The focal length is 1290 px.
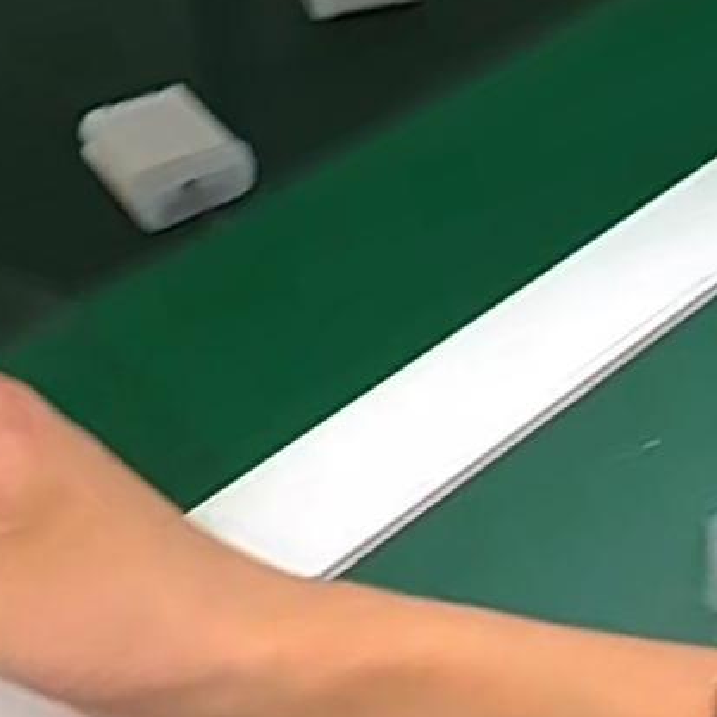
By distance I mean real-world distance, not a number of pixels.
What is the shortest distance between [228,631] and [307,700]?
23 millimetres

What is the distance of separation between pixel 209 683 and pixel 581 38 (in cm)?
72.1

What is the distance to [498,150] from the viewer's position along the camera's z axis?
97.7 centimetres

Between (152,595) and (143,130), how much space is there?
0.220 meters

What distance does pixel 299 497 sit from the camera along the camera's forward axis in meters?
0.377

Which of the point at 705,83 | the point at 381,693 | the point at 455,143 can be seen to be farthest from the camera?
the point at 455,143

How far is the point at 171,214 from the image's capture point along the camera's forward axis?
44.1 centimetres

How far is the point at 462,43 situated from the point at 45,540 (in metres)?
0.961

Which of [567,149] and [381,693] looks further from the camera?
[567,149]

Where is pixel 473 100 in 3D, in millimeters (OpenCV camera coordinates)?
(84, -188, 960)

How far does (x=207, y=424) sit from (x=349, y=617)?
87.2cm

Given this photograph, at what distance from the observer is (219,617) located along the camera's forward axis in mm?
274

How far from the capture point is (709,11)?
85.3 cm

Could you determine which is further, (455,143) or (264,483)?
(455,143)

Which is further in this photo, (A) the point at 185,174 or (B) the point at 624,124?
(B) the point at 624,124

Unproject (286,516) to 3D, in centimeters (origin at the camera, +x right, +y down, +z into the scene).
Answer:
(-2.1, 4.6, 37.4)

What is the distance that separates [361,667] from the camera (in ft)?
0.899

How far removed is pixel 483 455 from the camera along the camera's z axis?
384 mm

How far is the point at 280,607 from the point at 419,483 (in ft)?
0.331

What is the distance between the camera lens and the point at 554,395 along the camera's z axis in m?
0.397

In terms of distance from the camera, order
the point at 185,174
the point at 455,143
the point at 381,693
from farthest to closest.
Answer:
the point at 455,143
the point at 185,174
the point at 381,693

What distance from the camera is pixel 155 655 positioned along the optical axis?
27.1cm

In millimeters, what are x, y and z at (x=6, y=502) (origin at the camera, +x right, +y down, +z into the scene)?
(-78, 32, 282)
